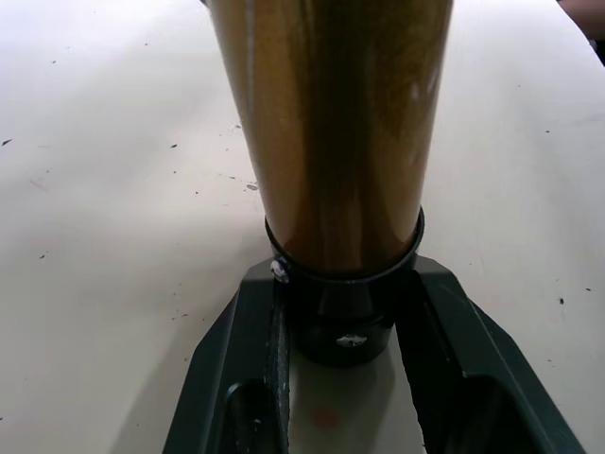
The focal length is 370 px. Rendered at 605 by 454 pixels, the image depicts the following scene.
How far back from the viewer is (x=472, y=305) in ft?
0.22

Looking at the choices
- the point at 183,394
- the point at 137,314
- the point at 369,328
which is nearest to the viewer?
the point at 183,394

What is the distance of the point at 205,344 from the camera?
6.3cm

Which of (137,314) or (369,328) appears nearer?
(369,328)

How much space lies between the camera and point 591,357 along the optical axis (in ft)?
0.31

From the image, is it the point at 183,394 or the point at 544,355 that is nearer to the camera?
the point at 183,394

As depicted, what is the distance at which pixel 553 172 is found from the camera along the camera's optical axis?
14.1cm

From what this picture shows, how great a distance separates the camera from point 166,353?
3.74 inches

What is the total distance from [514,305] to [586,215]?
5.0 centimetres

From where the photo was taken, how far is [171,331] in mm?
99

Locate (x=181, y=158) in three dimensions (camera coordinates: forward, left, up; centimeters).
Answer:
(14.6, 4.8, 2.7)

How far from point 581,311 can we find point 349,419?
73 millimetres

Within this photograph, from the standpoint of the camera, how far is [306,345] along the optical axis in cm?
8.8

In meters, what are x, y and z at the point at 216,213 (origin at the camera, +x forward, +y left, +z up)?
(0.125, 0.029, 0.005)

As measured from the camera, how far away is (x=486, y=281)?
0.11 metres

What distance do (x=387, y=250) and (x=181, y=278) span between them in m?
0.07

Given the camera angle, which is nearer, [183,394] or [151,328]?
[183,394]

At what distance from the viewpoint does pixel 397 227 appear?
0.206 feet

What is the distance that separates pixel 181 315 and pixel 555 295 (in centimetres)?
10.7

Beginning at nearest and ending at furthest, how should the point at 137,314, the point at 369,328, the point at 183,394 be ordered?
the point at 183,394 < the point at 369,328 < the point at 137,314

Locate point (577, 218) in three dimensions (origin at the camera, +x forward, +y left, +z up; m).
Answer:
(0.125, -0.093, 0.003)

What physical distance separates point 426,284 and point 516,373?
20 mm
